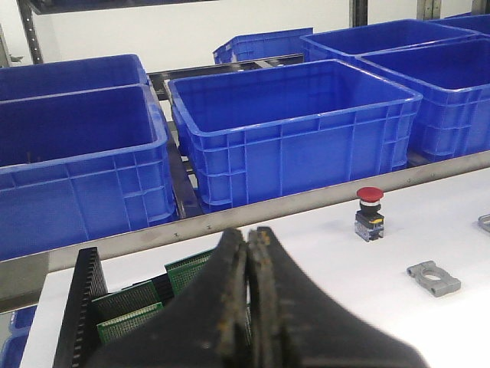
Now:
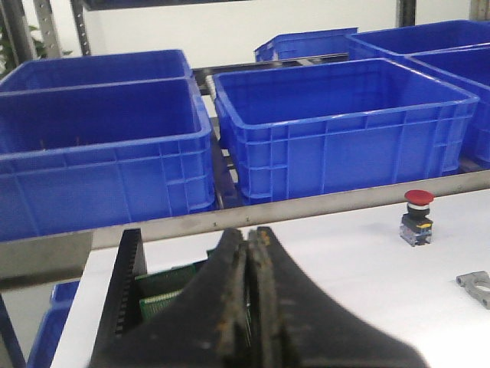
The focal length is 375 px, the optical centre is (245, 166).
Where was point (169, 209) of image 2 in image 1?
[128, 223]
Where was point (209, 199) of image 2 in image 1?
[169, 210]
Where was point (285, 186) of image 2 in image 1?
[244, 191]
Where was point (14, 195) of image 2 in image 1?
out of view
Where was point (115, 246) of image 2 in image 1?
[72, 267]
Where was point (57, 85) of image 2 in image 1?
[5, 97]
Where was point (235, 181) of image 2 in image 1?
[195, 188]
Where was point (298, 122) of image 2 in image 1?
[254, 127]
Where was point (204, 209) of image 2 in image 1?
[164, 220]
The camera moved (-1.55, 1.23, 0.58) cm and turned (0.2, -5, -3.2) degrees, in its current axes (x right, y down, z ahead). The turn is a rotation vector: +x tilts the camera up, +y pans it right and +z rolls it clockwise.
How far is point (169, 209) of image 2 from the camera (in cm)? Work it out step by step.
Same point in image 1: (128, 223)
Lens distortion: small
Without the rotation = (128, 223) rotated by (-0.2, 5, 3.2) degrees = (160, 217)
Disparity in x = 160 - 169 = -9 px, too small to triangulate
Depth ≈ 61.8 cm
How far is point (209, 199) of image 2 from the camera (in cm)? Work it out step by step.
Same point in image 1: (169, 210)
Lens distortion: small
Without the rotation = (169, 210) rotated by (-0.2, 5, 3.2) degrees = (200, 207)
Disparity in x = 200 - 209 = -9 px, too small to triangulate
Depth ≈ 63.4 cm
